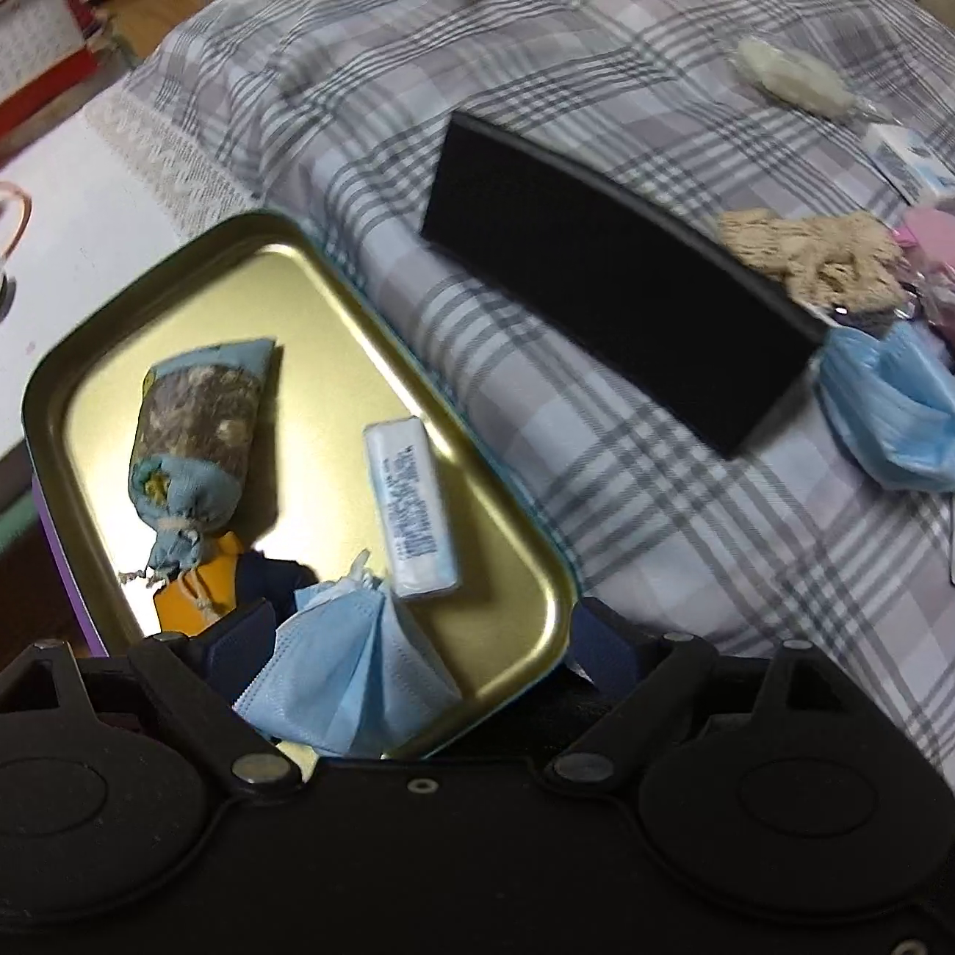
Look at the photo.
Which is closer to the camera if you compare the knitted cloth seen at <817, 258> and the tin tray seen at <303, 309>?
knitted cloth

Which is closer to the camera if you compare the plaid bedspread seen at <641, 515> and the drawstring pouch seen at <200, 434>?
plaid bedspread

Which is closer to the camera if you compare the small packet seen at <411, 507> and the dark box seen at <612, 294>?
dark box

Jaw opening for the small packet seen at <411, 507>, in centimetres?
2.6

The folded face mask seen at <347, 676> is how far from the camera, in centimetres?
20.4

